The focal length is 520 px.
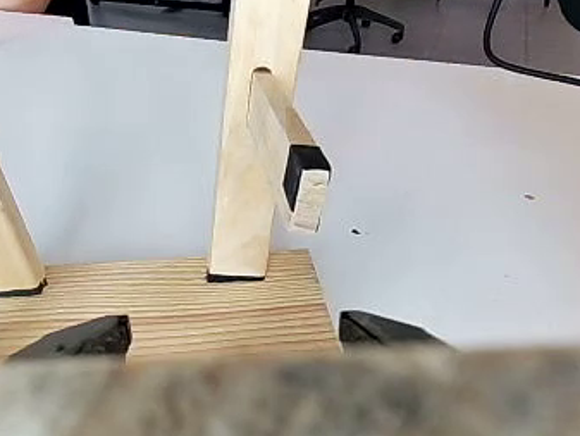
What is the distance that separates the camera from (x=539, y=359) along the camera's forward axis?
0.081 metres

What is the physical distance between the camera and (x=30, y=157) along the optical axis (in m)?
0.477

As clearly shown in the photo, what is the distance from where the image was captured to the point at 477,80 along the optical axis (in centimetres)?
67.1

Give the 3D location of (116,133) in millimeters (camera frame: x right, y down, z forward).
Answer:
(-176, -85, 526)

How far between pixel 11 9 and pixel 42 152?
0.585m

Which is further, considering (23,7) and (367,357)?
(23,7)

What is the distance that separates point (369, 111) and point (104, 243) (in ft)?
1.095

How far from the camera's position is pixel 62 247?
1.194ft

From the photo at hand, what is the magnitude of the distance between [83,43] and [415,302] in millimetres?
651

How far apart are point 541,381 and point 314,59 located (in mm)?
687

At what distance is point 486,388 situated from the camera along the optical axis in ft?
0.244

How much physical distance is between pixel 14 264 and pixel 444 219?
306 millimetres

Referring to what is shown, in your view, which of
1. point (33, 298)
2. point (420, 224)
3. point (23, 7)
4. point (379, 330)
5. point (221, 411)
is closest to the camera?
point (221, 411)

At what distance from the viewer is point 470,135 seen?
1.792 ft

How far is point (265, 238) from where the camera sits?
0.293m

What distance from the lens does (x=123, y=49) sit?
0.749 metres

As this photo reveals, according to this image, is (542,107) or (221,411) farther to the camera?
(542,107)

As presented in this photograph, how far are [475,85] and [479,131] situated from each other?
0.126m

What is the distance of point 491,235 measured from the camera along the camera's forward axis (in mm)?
405

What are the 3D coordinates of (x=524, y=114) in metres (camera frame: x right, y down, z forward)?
(0.233, -0.100, 0.590)

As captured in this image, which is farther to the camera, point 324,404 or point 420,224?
point 420,224

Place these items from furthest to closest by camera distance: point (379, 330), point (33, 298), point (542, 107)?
1. point (542, 107)
2. point (33, 298)
3. point (379, 330)

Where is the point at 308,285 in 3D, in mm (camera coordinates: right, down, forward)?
(11, 39, 306)
